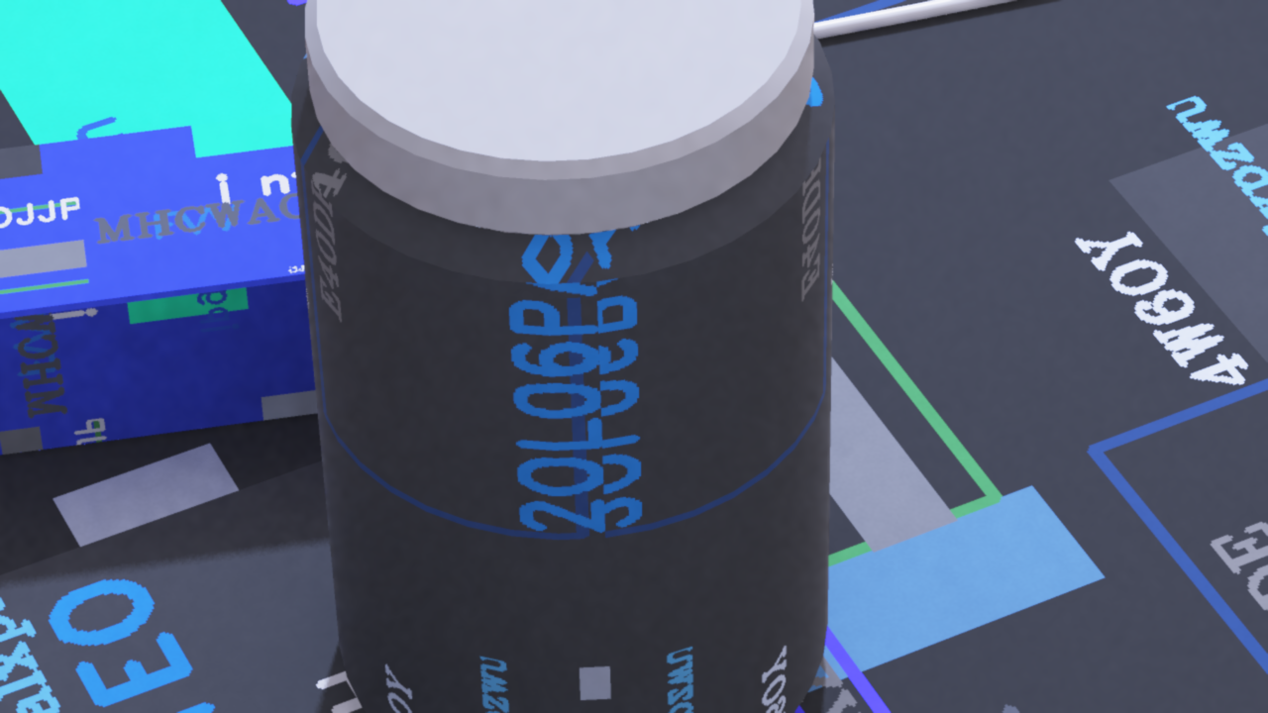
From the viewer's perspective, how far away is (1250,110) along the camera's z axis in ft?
3.019

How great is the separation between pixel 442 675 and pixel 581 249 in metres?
0.102

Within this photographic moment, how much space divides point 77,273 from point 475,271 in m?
0.157

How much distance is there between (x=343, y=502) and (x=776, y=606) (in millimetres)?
74

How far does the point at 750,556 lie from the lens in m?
0.759

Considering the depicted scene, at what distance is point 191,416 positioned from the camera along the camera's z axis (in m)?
0.857

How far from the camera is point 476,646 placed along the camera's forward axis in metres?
0.761

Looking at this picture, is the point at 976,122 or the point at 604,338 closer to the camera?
the point at 604,338

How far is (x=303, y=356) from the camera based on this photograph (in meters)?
0.851

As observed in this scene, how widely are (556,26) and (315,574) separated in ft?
0.513

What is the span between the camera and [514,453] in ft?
2.386

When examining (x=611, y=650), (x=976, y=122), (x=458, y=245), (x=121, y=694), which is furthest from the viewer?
(x=976, y=122)

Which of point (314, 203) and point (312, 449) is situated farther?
point (312, 449)

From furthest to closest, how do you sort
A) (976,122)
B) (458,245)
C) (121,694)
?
(976,122), (121,694), (458,245)

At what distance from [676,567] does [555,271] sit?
0.070 meters

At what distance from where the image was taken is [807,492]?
76.7 cm

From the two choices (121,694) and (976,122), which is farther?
(976,122)

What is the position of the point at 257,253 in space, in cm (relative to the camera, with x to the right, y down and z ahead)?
(-6.9, -1.9, 84.3)

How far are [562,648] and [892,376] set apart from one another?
133 millimetres

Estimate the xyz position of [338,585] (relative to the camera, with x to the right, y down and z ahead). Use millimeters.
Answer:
(-51, 39, 791)

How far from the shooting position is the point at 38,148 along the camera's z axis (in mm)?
865

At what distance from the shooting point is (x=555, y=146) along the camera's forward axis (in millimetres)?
694

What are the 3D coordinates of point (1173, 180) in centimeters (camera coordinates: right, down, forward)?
(10.6, -3.4, 90.6)
